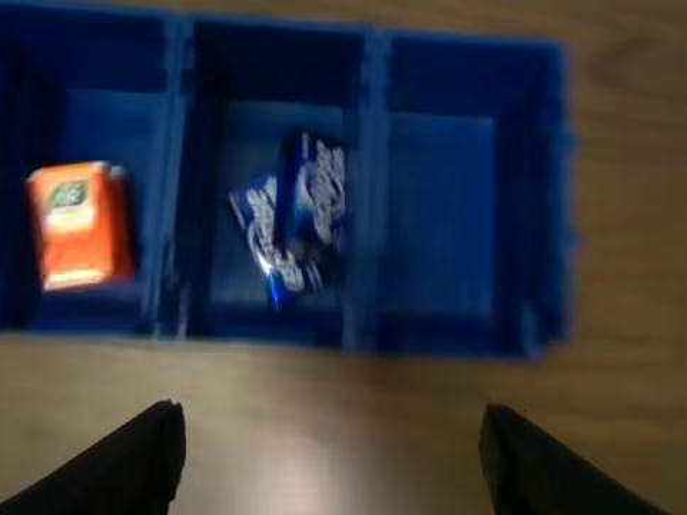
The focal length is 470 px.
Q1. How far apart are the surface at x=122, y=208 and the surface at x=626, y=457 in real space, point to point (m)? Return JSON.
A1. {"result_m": 0.350}

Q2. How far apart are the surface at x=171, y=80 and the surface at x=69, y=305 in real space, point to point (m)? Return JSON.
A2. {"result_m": 0.142}

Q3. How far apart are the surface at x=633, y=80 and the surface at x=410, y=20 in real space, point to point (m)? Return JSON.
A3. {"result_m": 0.169}

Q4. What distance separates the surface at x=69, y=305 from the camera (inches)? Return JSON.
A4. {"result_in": 10.5}

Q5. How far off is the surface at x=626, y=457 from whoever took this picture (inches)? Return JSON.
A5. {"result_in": 11.9}

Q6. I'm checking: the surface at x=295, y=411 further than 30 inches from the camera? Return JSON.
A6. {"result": false}

